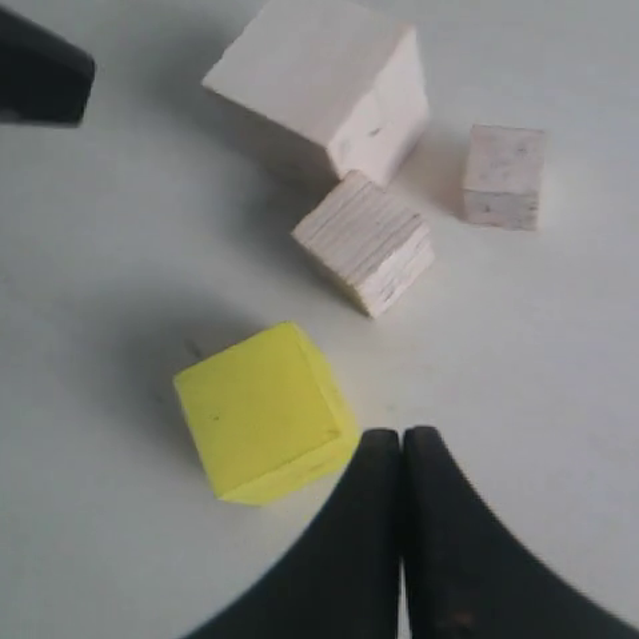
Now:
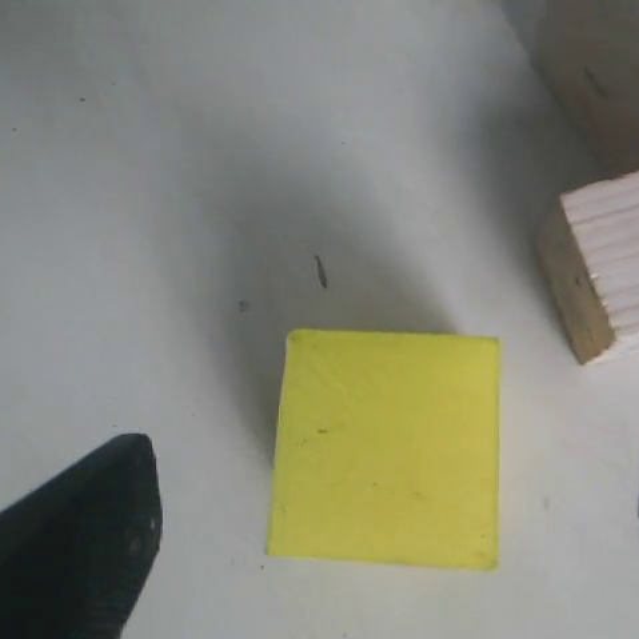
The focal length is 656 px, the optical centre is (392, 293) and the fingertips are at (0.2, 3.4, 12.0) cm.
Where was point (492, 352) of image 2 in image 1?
[286, 328]
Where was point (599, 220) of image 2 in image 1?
[318, 233]
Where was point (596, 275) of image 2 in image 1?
[329, 262]
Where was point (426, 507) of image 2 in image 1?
[289, 424]
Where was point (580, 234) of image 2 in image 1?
[312, 245]
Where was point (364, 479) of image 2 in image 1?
[250, 429]
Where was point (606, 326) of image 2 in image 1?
[350, 285]
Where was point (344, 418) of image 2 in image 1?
[224, 405]
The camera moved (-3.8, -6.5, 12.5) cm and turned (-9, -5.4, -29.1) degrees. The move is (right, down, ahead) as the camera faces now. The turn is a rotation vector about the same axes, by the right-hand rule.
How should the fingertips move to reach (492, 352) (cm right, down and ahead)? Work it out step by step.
In image 1: (286, 328)
Lens distortion: small
Corrected for the turn = (286, 328) rotated by (9, 5.4, 29.1) degrees = (368, 188)
Disparity in y = 188 - 352 = -164 px
Pixels from centre = 188 - 293 = -105 px
Depth = (focal length * move down - pixels from centre * move ahead) / disparity = (656 * (-6.5) - (-105) * 12.5) / (-164) = (-4264 - (-1312.5)) / (-164) = -2951.5 / (-164) = 18.0 cm
Right of the camera = (x - centre x) * depth / focal length = (492 - 392) * 18.0 / 656 = 2.7 cm
Down from the camera = (y - centre y) * depth / focal length = (352 - 293) * 18.0 / 656 = 1.6 cm
Offset = (right, down, depth) - fingertips = (2.7, 1.6, 18.0) - (0.2, 3.4, 12.0) = (2.5, -1.8, 6.0) cm
Would closing now pinch that exact spot? no
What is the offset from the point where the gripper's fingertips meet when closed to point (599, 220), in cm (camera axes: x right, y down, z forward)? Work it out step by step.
In image 1: (318, 233)
Lens distortion: small
Corrected for the turn = (318, 233) rotated by (9, 5.4, 29.1) degrees = (442, 118)
Disparity in x = 442 - 599 = -157 px
Pixels from centre = 442 - 392 = 50 px
Depth = (focal length * move right - pixels from centre * move ahead) / disparity = (656 * (-3.8) - 50 * 12.5) / (-157) = (-2492.8 - 625) / (-157) = -3117.8 / (-157) = 19.9 cm
Right of the camera = (x - centre x) * depth / focal length = (599 - 392) * 19.9 / 656 = 6.3 cm
Down from the camera = (y - centre y) * depth / focal length = (220 - 293) * 19.9 / 656 = -2.2 cm
Offset = (right, down, depth) - fingertips = (6.3, -2.2, 19.9) - (0.2, 3.4, 12.0) = (6.1, -5.6, 7.9) cm
Would closing now pinch that exact spot? no
